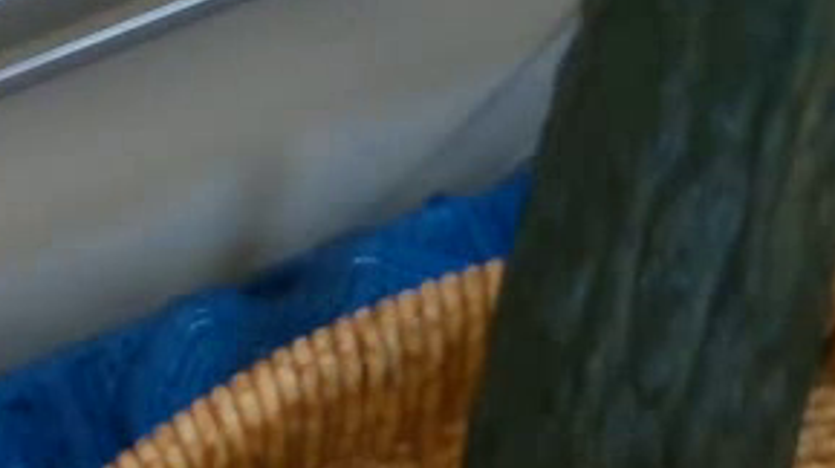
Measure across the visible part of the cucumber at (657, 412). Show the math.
Actual span ≈ 3.4 cm
Endpoints: (479, 382), (798, 436)
Span in the image = √((798 - 479)² + (436 - 382)²) = 324 px
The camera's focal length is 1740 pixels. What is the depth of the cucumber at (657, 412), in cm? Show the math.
Depth = focal length · actual span / span in the image = 1740 · 3.4 / 324 = 18.3 cm
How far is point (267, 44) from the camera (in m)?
0.45
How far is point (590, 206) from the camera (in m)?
0.19
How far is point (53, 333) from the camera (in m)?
0.55
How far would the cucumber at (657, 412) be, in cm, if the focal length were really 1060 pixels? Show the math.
Depth = focal length · actual span / span in the image = 1060 · 3.4 / 324 = 11.1 cm
